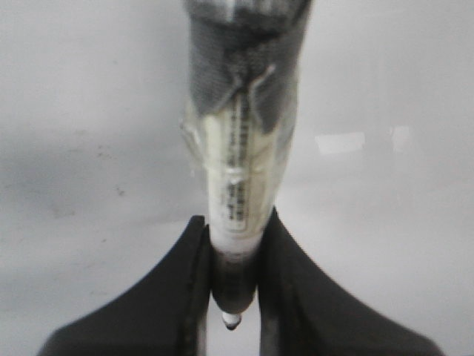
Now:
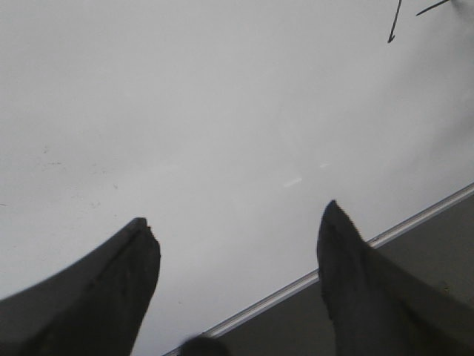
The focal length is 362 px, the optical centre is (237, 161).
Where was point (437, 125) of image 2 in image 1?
out of view
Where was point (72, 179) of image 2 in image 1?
[20, 149]
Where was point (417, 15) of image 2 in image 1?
out of view
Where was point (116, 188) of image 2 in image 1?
[124, 194]
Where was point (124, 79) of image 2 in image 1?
out of view
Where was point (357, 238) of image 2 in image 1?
on the gripper
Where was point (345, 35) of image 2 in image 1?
out of view
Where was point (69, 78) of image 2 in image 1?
out of view
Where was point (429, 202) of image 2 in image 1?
out of view
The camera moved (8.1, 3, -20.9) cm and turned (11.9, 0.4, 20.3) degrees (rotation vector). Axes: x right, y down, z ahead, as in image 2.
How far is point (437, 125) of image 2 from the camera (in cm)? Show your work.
Same point in image 1: out of view, so can't triangulate
Estimated depth ≈ 42.2 cm
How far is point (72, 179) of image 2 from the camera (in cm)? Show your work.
Same point in image 1: (20, 149)
Lens distortion: small
Corrected for the turn = (20, 149) rotated by (-11.9, -0.4, -20.3) degrees = (32, 304)
Shift in y = 304 - 179 = 125 px
Pixels from centre = 304 - 161 = 143 px
Depth = (focal length · move down - pixels from centre · move ahead) / shift = (362 · 3 - 143 · (-20.9)) / 125 = (1086 - (-2988.7)) / 125 = 4074.7 / 125 = 32.6 cm
